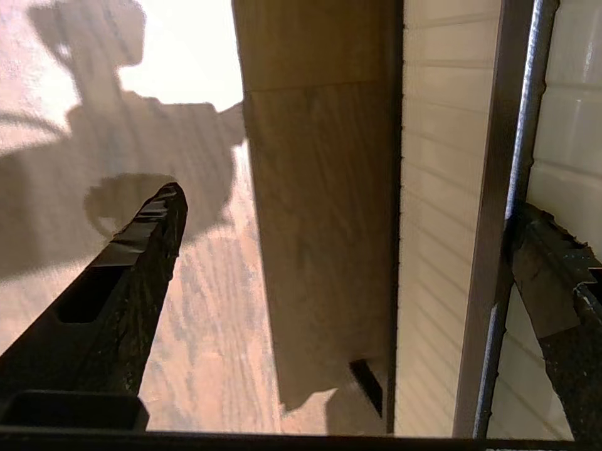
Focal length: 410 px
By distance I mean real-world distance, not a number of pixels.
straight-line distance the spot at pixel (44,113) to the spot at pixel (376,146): 11.5 inches
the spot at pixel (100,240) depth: 14.8 inches
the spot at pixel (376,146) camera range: 15.9 inches
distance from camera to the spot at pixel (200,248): 15.9 inches
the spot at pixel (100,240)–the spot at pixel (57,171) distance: 2.8 inches
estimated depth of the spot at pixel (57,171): 13.7 inches
